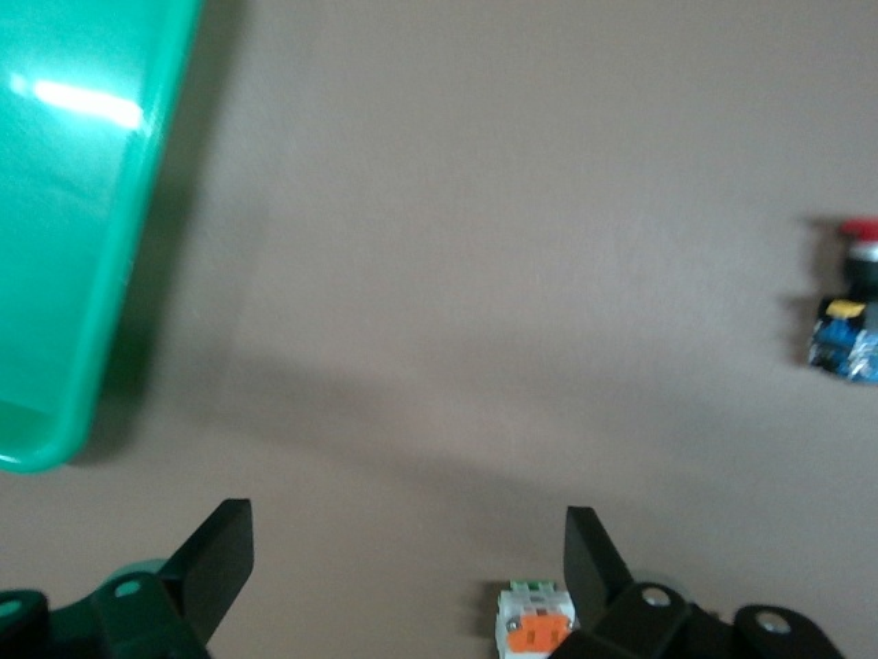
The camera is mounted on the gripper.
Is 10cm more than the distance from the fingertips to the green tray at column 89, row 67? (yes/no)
No.
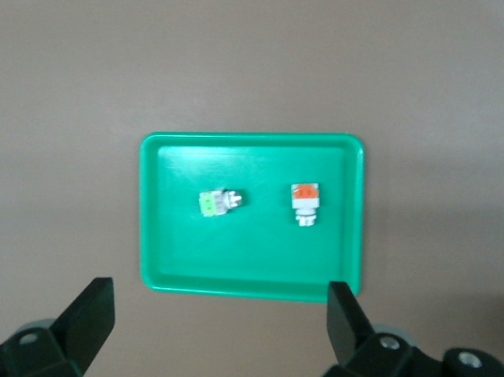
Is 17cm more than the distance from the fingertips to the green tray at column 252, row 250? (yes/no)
No.
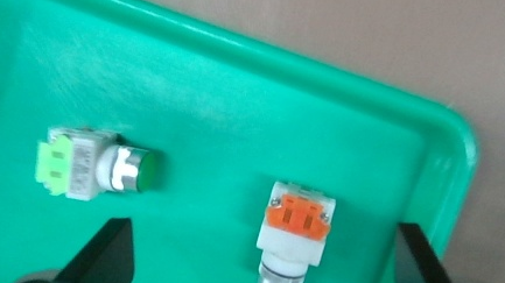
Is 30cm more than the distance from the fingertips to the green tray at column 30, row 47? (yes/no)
Yes.
